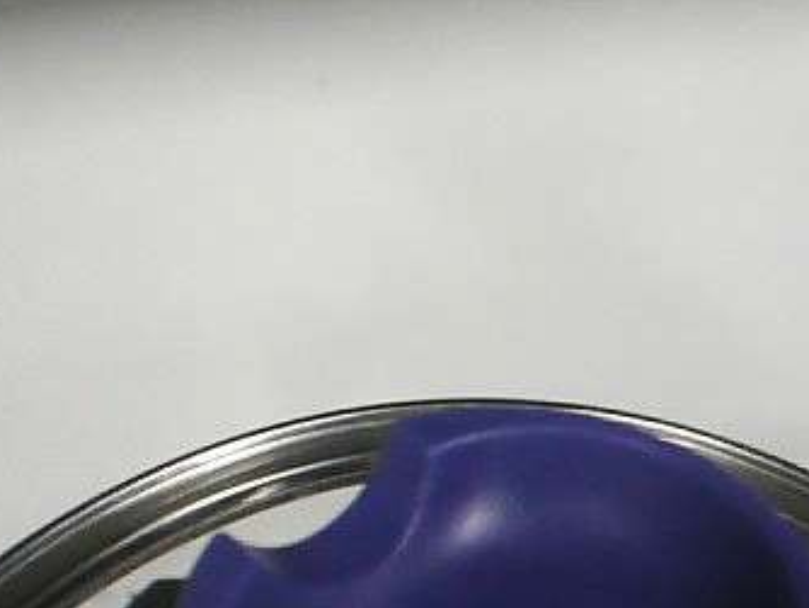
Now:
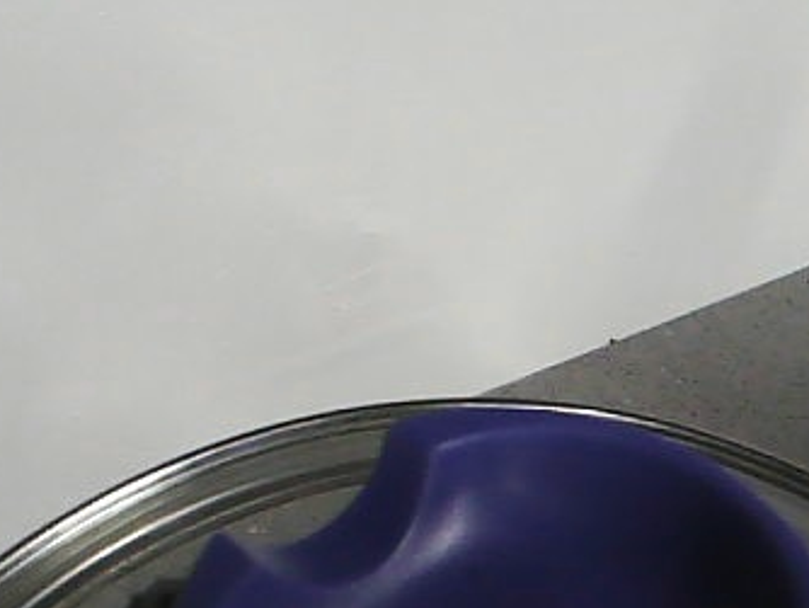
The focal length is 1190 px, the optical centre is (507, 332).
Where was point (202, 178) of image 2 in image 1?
out of view
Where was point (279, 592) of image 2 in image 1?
on the gripper
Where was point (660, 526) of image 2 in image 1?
moved
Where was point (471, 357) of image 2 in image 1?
out of view
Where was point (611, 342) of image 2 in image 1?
out of view
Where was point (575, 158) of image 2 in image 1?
out of view
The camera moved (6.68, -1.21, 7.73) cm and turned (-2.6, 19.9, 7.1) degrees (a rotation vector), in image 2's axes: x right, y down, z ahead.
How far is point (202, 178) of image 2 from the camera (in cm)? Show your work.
Match in image 1: out of view, so can't triangulate
Estimated depth ≈ 39.8 cm
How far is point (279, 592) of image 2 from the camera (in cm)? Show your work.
Match in image 1: it moves with the camera, so can't triangulate
Estimated depth ≈ 11.1 cm
